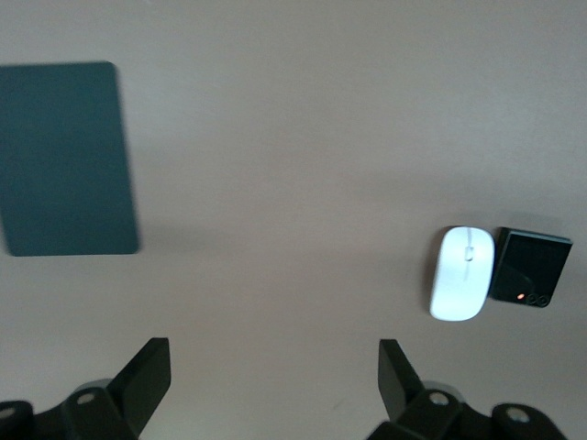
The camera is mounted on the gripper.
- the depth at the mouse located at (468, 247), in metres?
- The range from the camera to the mouse located at (468, 247) is 0.379 m.
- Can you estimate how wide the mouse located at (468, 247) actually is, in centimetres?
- The mouse located at (468, 247) is approximately 5.9 cm in width.
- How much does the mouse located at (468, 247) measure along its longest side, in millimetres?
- The longest side of the mouse located at (468, 247) is approximately 109 mm.
